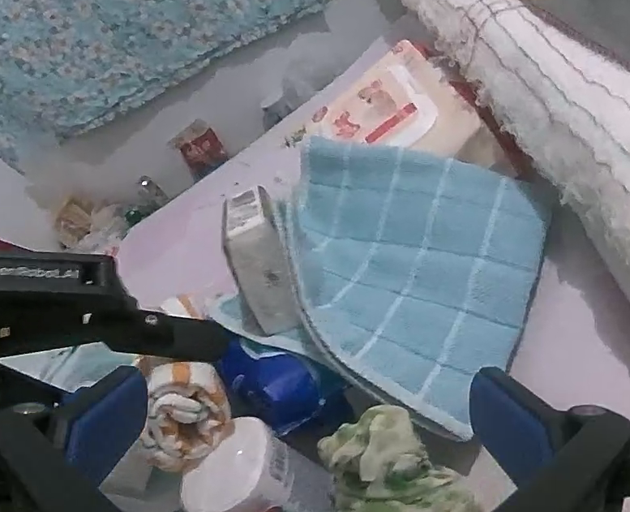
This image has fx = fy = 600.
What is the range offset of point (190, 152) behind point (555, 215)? 64.5 inches
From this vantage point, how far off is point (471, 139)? 11.4 inches
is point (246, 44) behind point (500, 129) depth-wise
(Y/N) Y
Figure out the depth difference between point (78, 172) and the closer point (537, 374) 66.1 inches
